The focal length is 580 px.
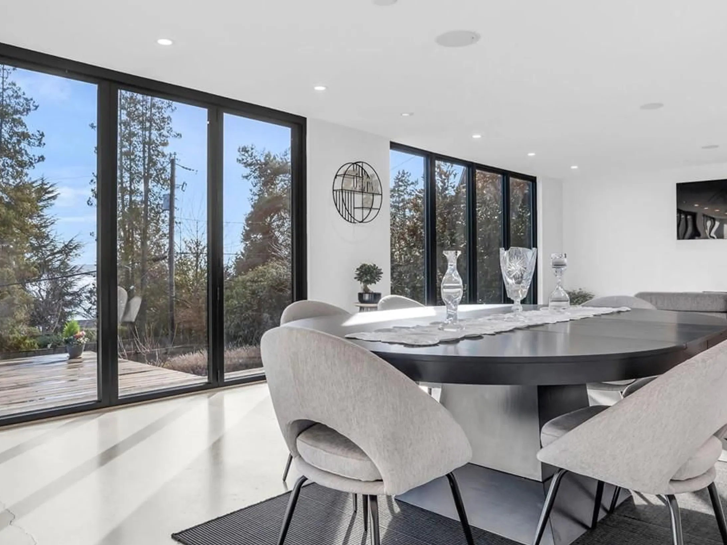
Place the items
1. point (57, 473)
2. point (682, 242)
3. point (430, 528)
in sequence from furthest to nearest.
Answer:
point (682, 242)
point (57, 473)
point (430, 528)

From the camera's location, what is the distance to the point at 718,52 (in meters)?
3.73

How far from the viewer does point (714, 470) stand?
1751 millimetres

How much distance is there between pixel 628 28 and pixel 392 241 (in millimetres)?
3357

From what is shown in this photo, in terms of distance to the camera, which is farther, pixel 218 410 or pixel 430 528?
pixel 218 410

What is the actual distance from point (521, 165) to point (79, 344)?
5.93 m

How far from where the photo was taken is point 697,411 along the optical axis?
1.52 metres

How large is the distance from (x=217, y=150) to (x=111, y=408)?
6.83 ft

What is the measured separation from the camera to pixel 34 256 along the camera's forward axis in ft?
11.9

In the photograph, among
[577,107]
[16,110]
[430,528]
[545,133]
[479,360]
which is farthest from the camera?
[545,133]

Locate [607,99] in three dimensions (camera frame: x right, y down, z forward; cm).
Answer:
(198, -141, 478)

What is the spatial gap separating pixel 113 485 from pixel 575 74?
3.82 metres

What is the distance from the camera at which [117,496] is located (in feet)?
8.14

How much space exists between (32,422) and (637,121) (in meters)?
5.53

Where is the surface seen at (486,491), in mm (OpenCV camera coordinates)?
(457, 816, 2209)

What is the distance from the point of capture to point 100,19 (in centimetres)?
310

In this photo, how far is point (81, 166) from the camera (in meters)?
3.84

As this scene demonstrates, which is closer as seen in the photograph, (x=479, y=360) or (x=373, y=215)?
(x=479, y=360)

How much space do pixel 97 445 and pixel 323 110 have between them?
3.18m

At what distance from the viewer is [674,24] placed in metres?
3.27

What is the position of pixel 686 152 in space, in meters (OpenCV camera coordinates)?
(3.86, -1.44, 7.06)

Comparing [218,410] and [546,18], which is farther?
[218,410]

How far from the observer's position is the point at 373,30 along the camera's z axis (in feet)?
10.8
